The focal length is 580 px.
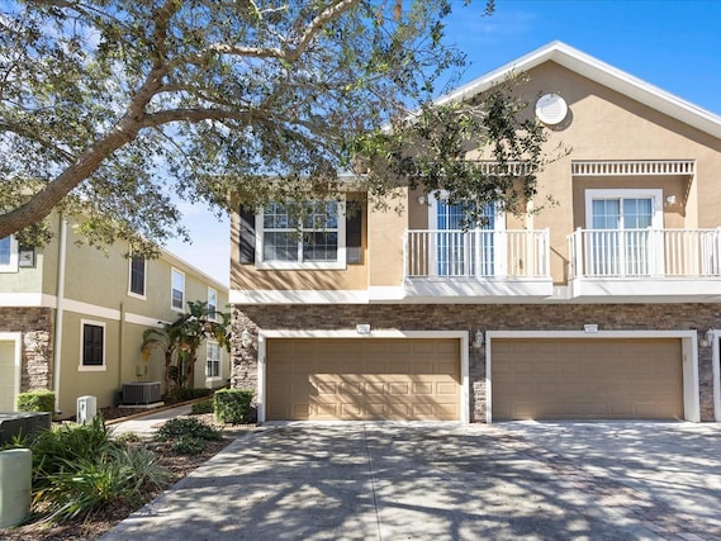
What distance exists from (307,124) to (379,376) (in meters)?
6.84

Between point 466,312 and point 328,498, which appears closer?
point 328,498

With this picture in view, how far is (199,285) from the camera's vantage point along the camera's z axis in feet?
83.4

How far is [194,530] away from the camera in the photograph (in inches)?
241

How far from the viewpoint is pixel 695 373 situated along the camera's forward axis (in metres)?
13.4

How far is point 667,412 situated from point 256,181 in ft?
35.0

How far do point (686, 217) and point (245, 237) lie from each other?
10.1 meters

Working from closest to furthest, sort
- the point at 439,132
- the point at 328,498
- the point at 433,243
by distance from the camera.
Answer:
the point at 328,498
the point at 439,132
the point at 433,243

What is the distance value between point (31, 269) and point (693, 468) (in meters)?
14.1

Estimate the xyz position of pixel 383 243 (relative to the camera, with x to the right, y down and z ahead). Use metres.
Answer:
(0.50, -0.59, 12.92)

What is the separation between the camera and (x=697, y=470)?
8839 mm

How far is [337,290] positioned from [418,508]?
695cm

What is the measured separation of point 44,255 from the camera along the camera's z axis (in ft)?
45.5

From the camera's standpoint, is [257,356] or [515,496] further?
[257,356]

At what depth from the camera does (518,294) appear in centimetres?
1231

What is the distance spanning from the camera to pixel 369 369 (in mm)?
13582

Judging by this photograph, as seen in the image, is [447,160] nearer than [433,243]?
Yes

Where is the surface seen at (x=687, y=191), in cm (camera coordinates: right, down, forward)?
(752, -181, 1356)

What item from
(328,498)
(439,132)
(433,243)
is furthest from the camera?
(433,243)

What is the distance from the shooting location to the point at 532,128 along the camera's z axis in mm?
8011

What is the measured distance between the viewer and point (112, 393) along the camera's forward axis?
56.1ft

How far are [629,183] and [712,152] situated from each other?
1923 mm

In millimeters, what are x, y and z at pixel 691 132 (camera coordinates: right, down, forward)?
(7573, -3164, 13500)
